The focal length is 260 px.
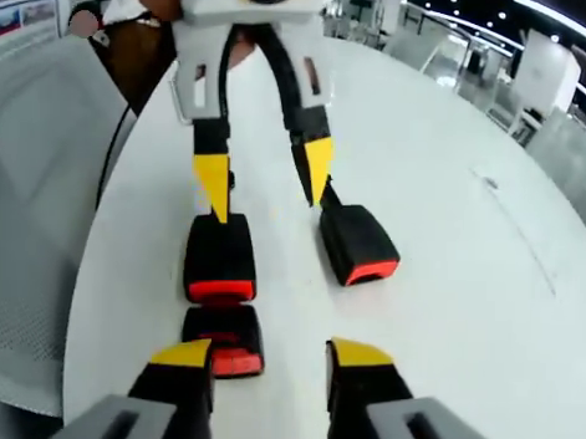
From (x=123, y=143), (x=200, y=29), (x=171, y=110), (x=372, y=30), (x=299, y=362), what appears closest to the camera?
(x=200, y=29)

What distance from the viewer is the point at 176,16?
4.31 inches

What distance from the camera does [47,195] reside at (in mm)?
172

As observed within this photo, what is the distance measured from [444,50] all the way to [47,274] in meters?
6.41

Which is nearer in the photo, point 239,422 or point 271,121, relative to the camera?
point 239,422

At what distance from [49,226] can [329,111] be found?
452mm

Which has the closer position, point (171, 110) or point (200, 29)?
point (200, 29)

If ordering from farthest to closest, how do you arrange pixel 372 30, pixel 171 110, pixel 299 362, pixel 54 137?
pixel 372 30 → pixel 171 110 → pixel 54 137 → pixel 299 362

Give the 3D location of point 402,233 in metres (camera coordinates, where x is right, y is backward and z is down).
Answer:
(0.116, -0.261, 0.014)

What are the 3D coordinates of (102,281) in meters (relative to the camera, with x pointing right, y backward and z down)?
(-0.153, -0.168, 0.051)

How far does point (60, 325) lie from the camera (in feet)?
0.46

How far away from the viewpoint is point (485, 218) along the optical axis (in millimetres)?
315

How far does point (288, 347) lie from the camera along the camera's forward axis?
166 mm

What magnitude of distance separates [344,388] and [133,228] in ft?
0.72

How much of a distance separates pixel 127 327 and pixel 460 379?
0.887ft

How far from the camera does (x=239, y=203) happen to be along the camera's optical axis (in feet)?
0.83

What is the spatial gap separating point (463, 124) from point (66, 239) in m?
0.89

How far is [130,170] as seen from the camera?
0.865ft

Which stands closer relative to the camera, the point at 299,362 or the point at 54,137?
the point at 299,362

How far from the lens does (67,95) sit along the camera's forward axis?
0.667 ft

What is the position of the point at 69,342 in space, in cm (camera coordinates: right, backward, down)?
(-16.3, -12.6, 9.3)

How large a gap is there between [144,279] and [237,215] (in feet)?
0.30

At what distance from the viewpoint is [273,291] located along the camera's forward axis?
194mm
